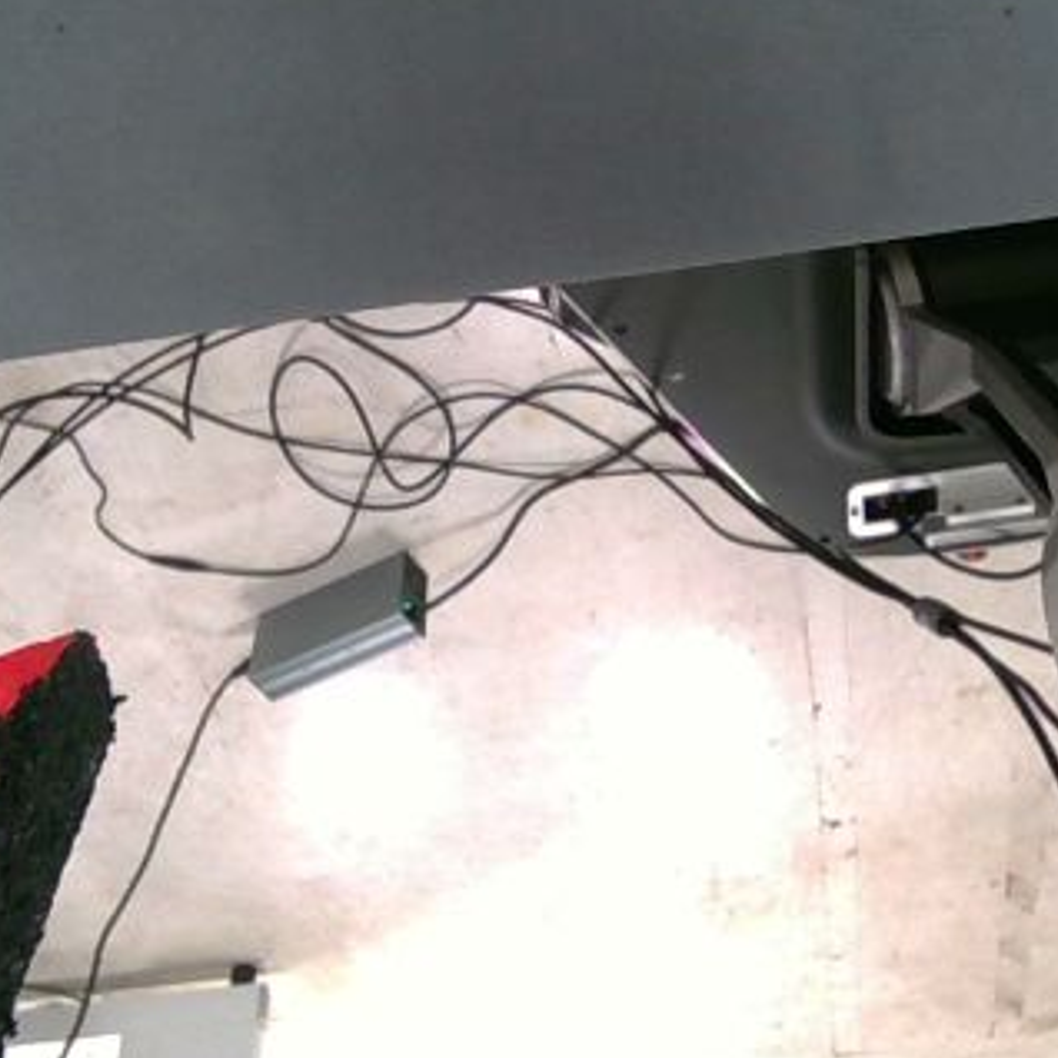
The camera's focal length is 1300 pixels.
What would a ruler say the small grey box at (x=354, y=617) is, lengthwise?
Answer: 21.2 cm
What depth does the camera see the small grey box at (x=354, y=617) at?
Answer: 139.1 cm
